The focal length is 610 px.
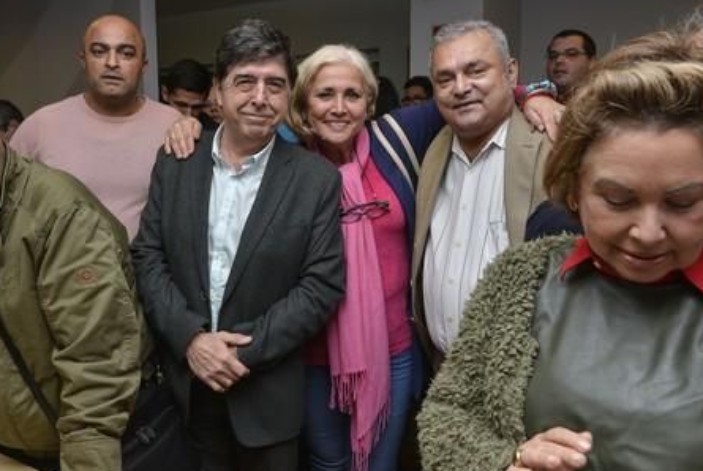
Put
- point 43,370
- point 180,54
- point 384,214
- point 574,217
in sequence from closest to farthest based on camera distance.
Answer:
point 574,217, point 43,370, point 384,214, point 180,54

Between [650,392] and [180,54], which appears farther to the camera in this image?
[180,54]

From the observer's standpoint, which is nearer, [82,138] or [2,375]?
[2,375]

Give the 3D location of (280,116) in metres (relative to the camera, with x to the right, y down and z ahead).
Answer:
(-0.20, -0.34, 1.70)

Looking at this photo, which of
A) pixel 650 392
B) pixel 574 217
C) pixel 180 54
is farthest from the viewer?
pixel 180 54

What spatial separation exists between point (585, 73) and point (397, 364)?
1.22m

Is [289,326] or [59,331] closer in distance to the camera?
[59,331]

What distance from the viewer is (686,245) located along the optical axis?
842 millimetres

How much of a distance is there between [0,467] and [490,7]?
17.1 feet

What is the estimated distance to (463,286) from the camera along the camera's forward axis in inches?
69.3

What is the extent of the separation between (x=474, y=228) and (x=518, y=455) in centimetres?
99

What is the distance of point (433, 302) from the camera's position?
185cm

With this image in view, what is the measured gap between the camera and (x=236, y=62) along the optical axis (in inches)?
65.4

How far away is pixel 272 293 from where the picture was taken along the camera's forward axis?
1633 millimetres

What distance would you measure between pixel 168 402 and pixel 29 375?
0.43 meters

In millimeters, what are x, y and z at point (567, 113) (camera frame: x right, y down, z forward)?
(312, -179, 908)

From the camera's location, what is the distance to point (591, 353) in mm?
922

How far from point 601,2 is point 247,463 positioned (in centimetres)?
637

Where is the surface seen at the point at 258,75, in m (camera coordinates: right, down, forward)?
(-0.26, -0.44, 1.65)

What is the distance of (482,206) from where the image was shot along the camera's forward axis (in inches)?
70.6

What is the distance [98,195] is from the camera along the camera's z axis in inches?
85.3

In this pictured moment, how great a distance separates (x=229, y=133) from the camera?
175cm

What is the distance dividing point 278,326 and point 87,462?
56cm
